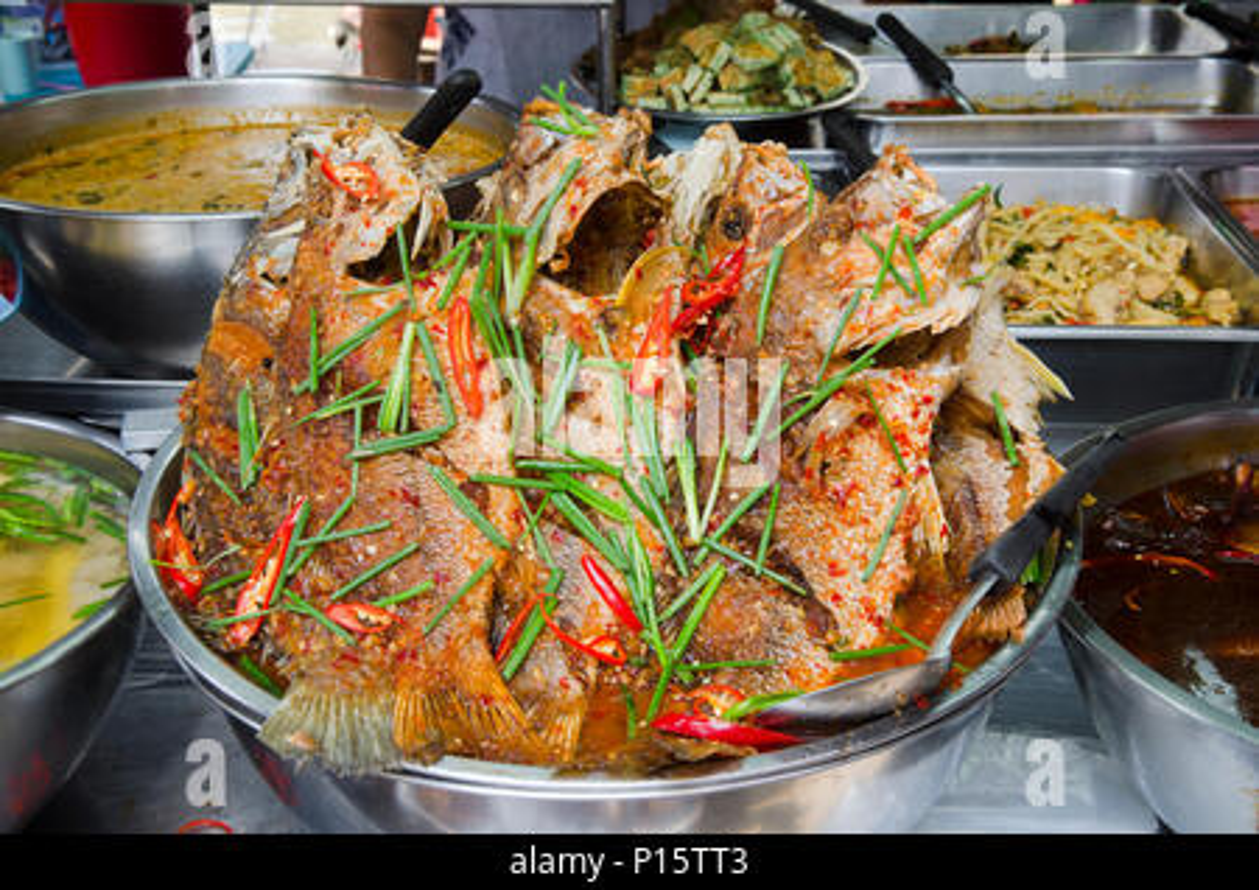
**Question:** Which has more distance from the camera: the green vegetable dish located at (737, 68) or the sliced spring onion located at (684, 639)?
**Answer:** the green vegetable dish

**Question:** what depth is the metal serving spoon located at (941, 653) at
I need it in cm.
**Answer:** ~68.3 cm

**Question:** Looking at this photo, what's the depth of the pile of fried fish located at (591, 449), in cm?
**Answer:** ~74.1 cm

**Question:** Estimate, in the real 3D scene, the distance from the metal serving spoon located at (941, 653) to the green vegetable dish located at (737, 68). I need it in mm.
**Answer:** ~915 mm

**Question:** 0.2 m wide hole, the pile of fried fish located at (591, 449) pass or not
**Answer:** no

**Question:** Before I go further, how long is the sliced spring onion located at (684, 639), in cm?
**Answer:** ~7.7 cm

